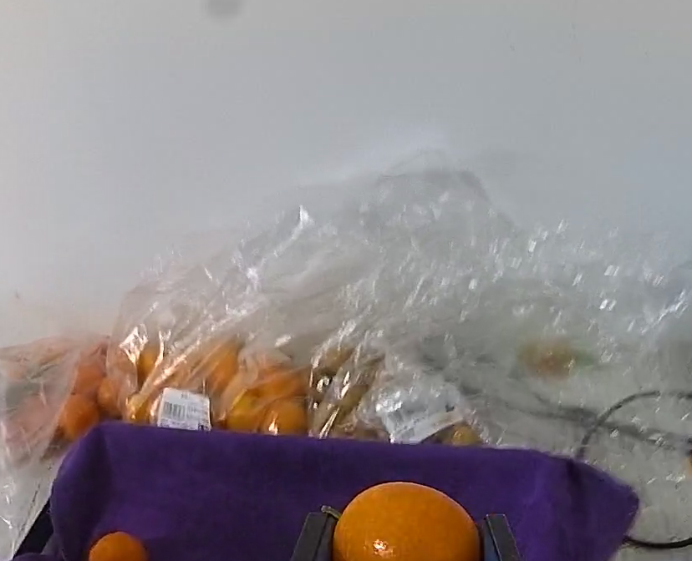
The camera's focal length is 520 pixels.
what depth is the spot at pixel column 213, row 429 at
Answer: 33.5 cm
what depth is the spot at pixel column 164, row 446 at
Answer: 33.6 cm
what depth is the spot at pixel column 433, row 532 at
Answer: 9.4 cm
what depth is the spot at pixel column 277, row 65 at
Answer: 35.3 cm
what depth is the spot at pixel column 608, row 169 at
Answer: 34.4 cm
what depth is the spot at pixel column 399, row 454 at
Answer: 28.9 cm
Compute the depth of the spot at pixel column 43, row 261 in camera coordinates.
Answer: 46.0 cm
